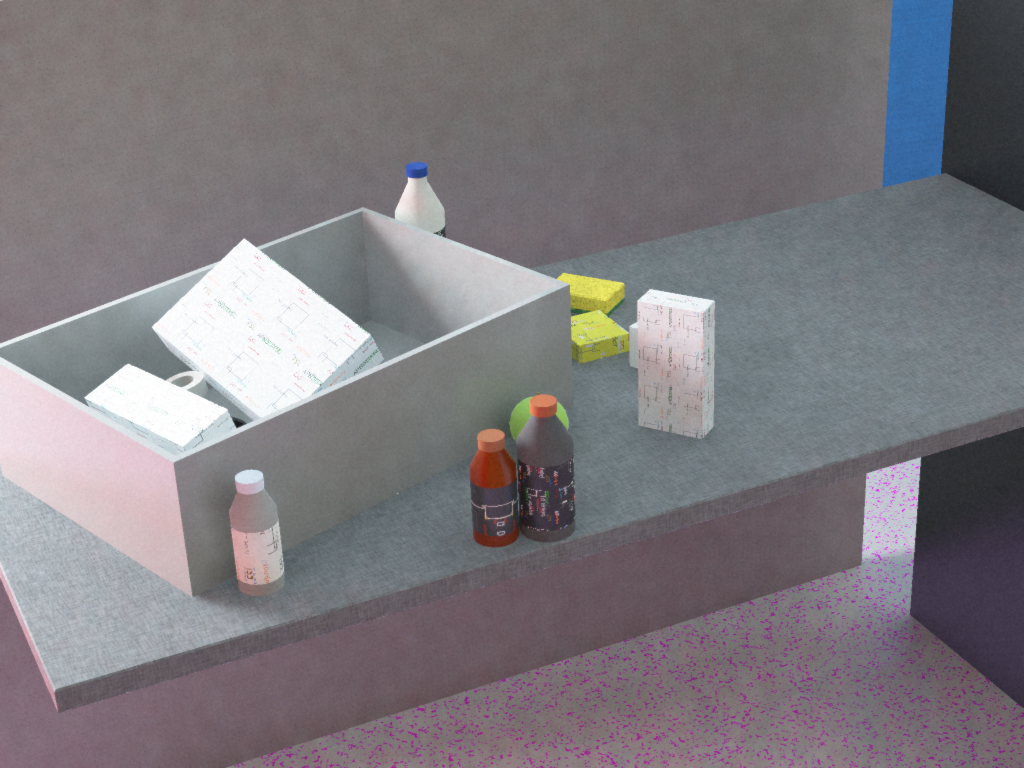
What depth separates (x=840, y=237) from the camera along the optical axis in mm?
2839

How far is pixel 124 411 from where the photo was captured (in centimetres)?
213.9

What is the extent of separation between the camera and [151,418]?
2.112 meters

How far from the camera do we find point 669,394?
228.5 cm

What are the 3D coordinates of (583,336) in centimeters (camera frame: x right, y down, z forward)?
(9.7, -6.4, 250.1)

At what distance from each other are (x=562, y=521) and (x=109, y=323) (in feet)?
2.124

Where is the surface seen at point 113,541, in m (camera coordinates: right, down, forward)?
(-0.456, 0.180, 2.118)

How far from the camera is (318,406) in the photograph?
6.786 feet

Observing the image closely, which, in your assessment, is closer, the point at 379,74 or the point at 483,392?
the point at 483,392

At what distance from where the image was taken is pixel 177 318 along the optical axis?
2.289m

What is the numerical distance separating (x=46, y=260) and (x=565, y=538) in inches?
38.58

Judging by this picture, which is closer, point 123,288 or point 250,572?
point 250,572

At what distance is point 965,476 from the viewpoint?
3210 mm

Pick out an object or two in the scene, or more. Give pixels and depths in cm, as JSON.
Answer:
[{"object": "bottle", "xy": [256, 537], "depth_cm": 198.5}]

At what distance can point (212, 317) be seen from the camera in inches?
89.65

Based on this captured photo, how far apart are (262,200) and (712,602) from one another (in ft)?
4.126

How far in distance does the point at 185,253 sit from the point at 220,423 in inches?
28.31
